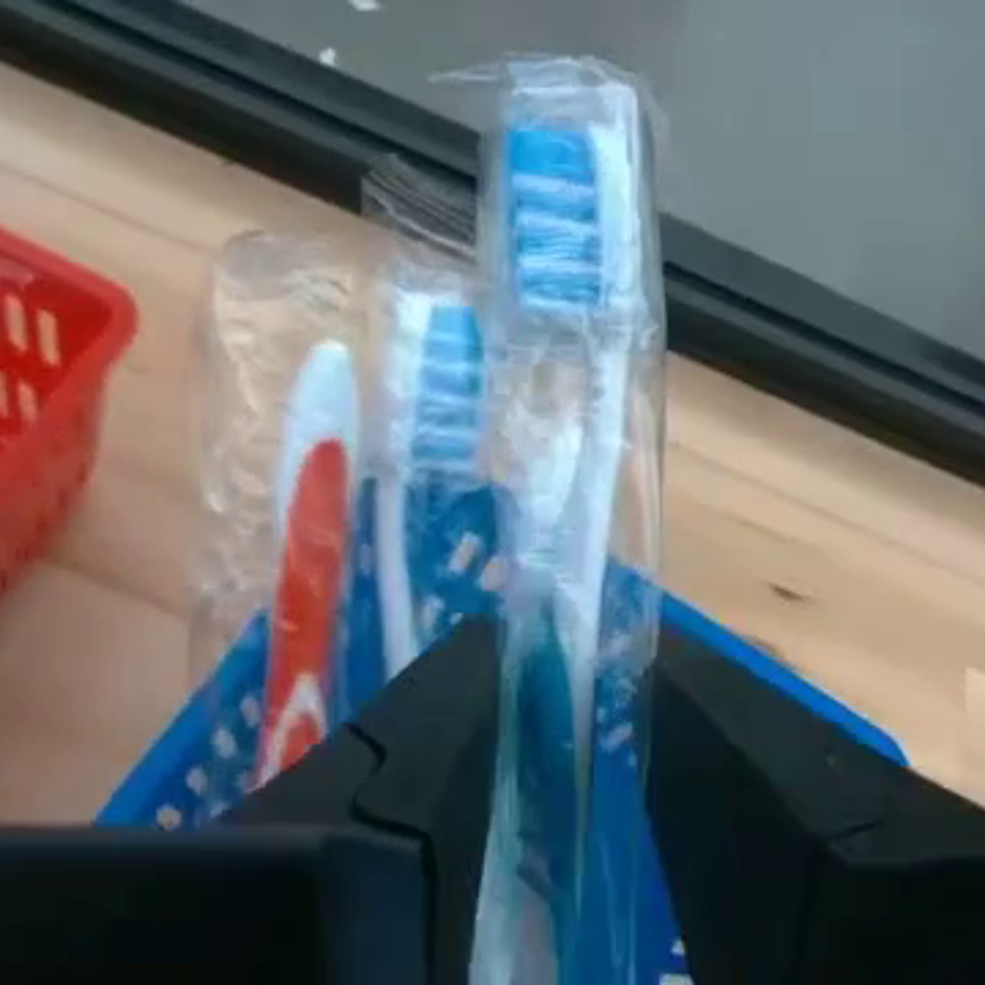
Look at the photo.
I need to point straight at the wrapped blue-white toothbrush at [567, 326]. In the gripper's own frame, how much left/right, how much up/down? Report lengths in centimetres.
0.2 cm to the left, then 3.7 cm up
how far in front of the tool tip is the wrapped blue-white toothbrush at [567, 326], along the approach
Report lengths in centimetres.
approximately 1.6 cm
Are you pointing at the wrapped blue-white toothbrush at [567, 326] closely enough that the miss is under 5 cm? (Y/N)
Y
